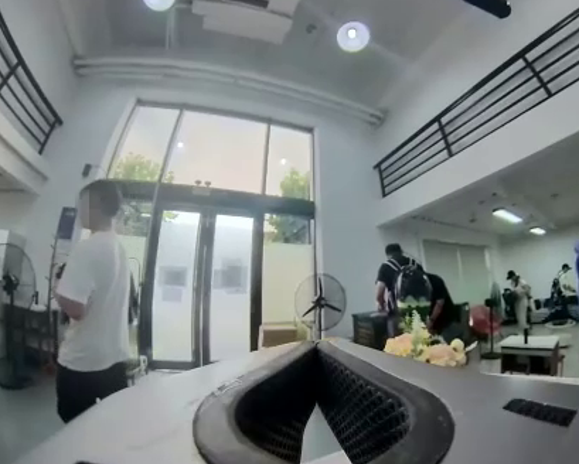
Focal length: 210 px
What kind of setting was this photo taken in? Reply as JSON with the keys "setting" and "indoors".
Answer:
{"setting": "large room with a high ceiling and tall glass doors", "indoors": true}
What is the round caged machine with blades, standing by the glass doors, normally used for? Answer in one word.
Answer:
Cooling
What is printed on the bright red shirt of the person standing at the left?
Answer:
The shirt is white, not red.
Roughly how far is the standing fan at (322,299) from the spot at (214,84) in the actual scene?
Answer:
4.05 meters
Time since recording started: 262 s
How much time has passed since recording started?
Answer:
262 seconds
